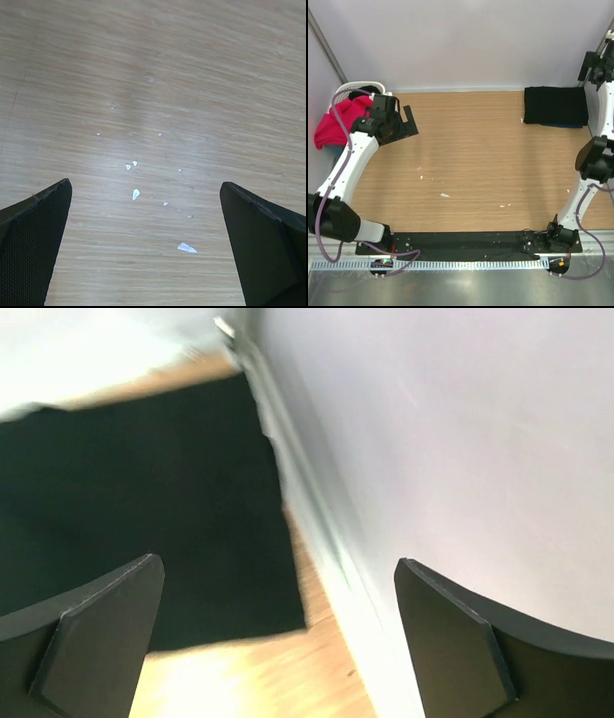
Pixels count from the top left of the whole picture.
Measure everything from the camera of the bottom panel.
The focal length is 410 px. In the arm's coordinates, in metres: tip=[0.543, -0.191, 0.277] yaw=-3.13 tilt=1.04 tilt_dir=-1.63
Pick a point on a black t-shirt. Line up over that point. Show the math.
Black t-shirt: at (126, 507)
Going straight down, the gripper lands at: (252, 577)
Offset right in the image ≈ -0.112 m
Offset up in the image ≈ 0.060 m
Image right, in the arm's axes = (cos(yaw), sin(yaw)) = (cos(-3.13), sin(-3.13)) = (-1.000, -0.012)
Image up, in the arm's axes = (-sin(yaw), cos(yaw)) = (0.012, -1.000)
Move = offset right × image right + offset up × image up = -0.112 × (-1.000, -0.012) + 0.060 × (0.012, -1.000) = (0.113, -0.059) m
Target = tip + move = (0.543, -0.191) + (0.113, -0.059) = (0.656, -0.250) m
Length of the move = √(0.113² + (-0.059)²) = 0.127 m
Lined up already (within 0.02 m)? 0.127 ≥ 0.02, so no
